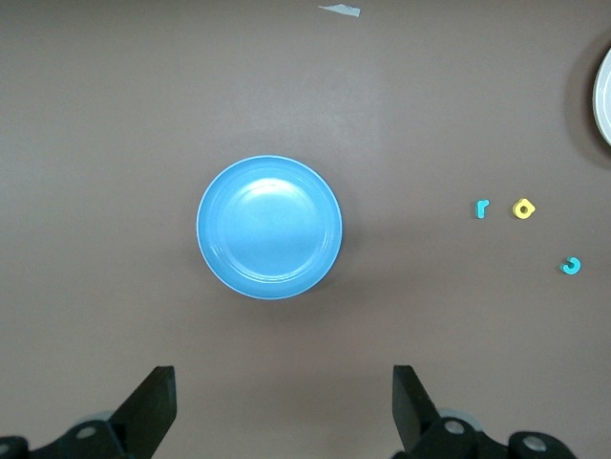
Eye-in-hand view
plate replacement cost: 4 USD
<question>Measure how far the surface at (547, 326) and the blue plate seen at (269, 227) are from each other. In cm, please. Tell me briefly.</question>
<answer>It comes to 44.3 cm.</answer>
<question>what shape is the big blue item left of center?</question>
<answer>round, like a disc</answer>
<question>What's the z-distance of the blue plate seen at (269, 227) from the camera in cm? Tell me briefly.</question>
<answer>Roughly 52.4 cm.</answer>
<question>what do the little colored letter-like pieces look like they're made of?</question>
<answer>They look like they're made of plastic or foam.</answer>
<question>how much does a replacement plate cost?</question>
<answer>A replacement plate costs 4 USD.</answer>
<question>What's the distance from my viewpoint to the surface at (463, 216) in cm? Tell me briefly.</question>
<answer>52.6 cm from the camera.</answer>
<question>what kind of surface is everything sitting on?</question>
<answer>It's a plain, smooth grayish-brown surface.</answer>
